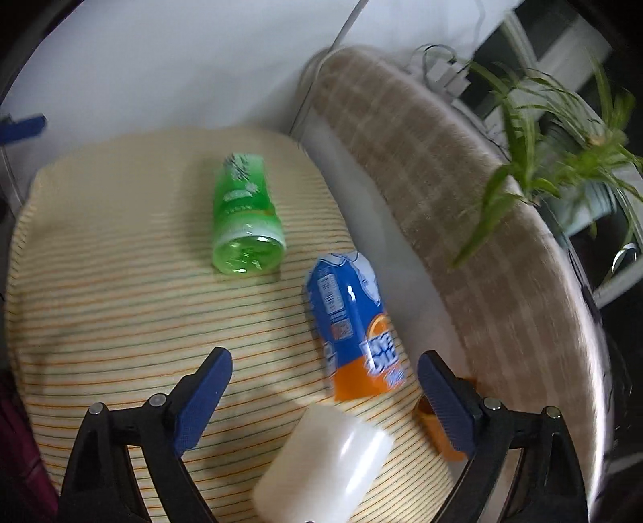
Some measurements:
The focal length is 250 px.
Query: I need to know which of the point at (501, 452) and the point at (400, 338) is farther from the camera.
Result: The point at (400, 338) is farther.
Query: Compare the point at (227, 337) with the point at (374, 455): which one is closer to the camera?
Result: That's the point at (374, 455).
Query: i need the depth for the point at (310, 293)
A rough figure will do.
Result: I'd say 21 centimetres.
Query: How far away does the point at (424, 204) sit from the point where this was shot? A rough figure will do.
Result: Somewhere near 23 centimetres.
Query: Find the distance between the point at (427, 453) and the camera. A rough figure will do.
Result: 21 centimetres or so.
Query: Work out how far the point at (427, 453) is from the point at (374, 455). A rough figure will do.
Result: About 15 centimetres apart.
